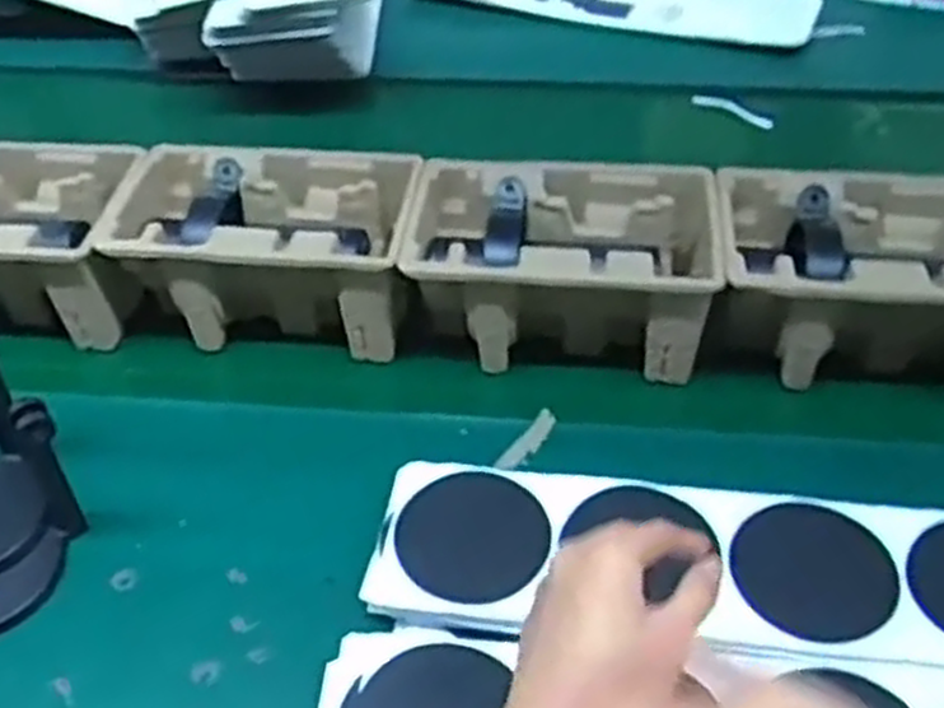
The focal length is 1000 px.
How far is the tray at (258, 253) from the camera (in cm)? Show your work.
Endpoints: (94, 242), (395, 263)
True size ≈ 23.8 cm
Size in the image = √((395 - 94)² + (263 - 242)²) = 302 px
Distance from the camera = focal length · true size / size in the image = 1000 · 23.8 / 302 = 78.8 cm
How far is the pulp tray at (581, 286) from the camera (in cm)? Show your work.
Endpoints: (397, 263), (723, 265)
True size ≈ 24.8 cm
Size in the image = √((723 - 397)² + (265 - 263)²) = 326 px
Distance from the camera = focal length · true size / size in the image = 1000 · 24.8 / 326 = 76.1 cm
